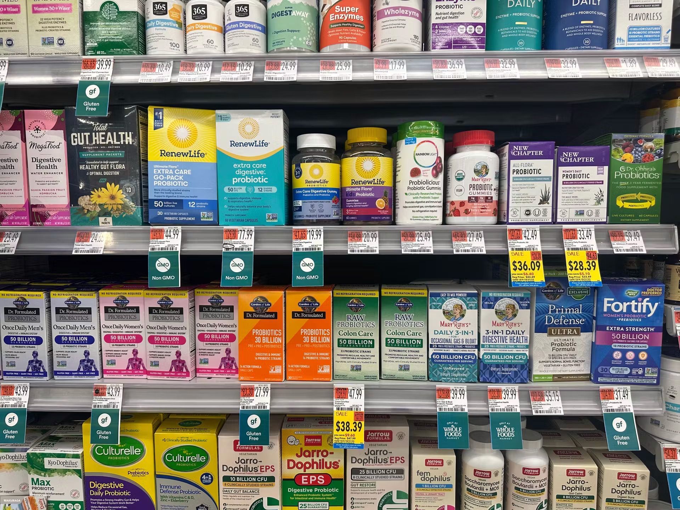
[INFO] width across the plastic bottle with red cap at (472, 180): 2.6 inches
[INFO] the plastic bottle with red cap at (472, 180) measured length: 4.8 inches
